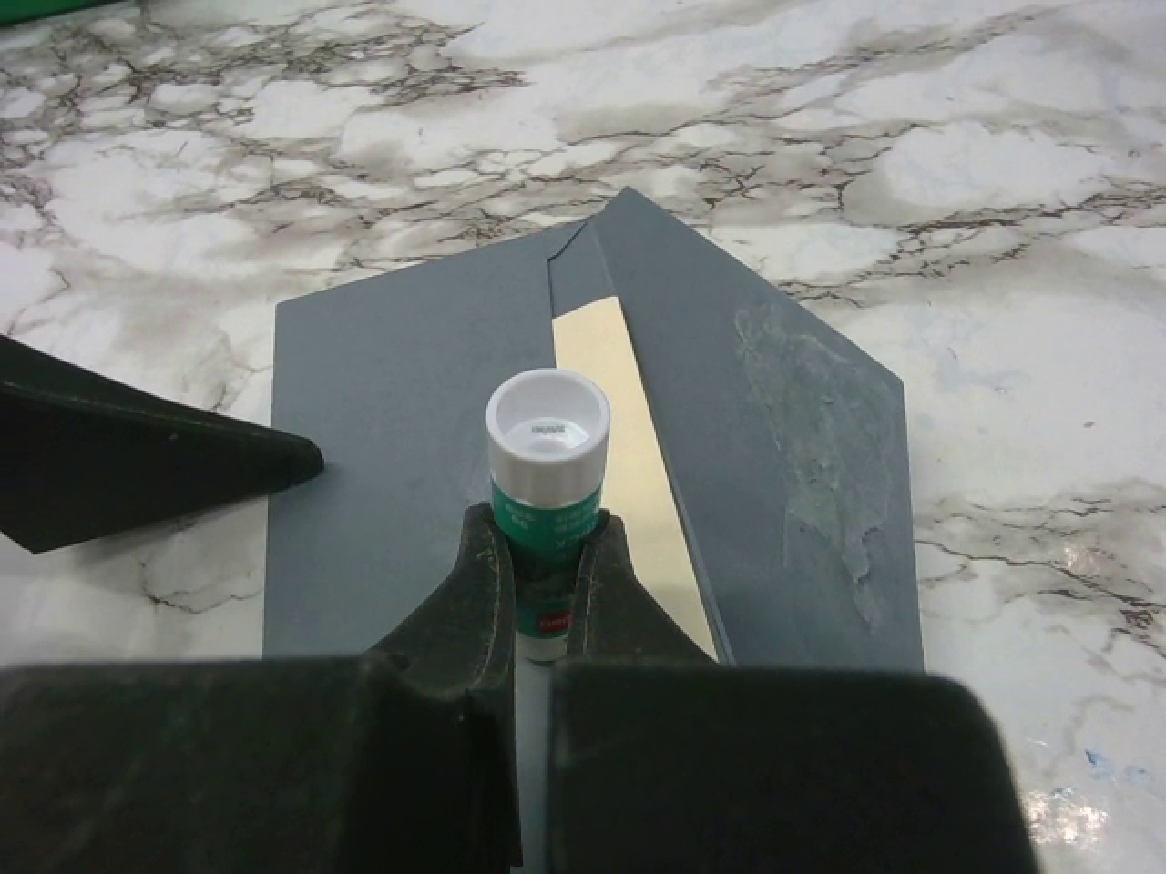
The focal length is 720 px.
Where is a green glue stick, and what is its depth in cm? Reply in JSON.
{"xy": [549, 417], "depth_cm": 11.2}
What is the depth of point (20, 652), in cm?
18.7
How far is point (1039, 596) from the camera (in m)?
0.156
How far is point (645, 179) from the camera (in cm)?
24.8
